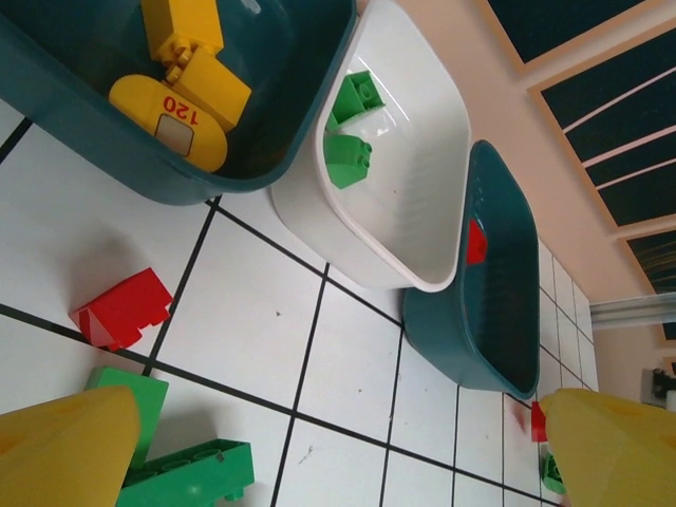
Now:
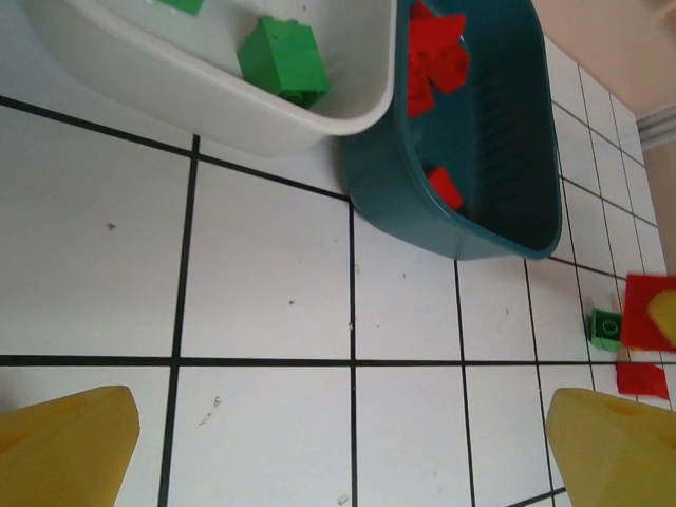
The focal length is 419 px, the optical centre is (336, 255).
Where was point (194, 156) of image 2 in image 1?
[324, 277]
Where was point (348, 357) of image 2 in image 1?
[385, 441]
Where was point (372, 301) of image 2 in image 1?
[405, 403]
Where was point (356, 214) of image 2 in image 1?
[404, 338]
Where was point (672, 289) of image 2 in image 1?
hidden
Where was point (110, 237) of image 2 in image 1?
[276, 320]
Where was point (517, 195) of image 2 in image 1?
[508, 349]
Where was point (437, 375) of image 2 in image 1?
[437, 473]
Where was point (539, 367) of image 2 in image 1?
[504, 490]
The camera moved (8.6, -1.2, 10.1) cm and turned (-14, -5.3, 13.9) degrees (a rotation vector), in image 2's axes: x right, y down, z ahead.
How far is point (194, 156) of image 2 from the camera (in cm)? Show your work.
Match in image 1: (324, 277)
Lens distortion: small
With the camera's turn undone = (324, 277) rotated by (14, 5.3, -13.9) degrees = (356, 172)
Shift in x = 356 - 194 = 162 px
Pixels from centre = 356 - 336 = 20 px
Depth = (focal length · move right - pixels from centre · move ahead) / shift = (419 · 8.6 - 20 · 10.1) / 162 = (3603.4 - 202) / 162 = 3401.4 / 162 = 21.0 cm
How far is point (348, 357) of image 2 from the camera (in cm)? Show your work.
Match in image 1: (385, 441)
Lens distortion: small
With the camera's turn undone = (385, 441) rotated by (14, 5.3, -13.9) degrees = (449, 311)
Shift in x = 449 - 348 = 101 px
Pixels from centre = 449 - 336 = 113 px
Depth = (focal length · move right - pixels from centre · move ahead) / shift = (419 · 8.6 - 113 · 10.1) / 101 = (3603.4 - 1141.3) / 101 = 2462.1 / 101 = 24.4 cm
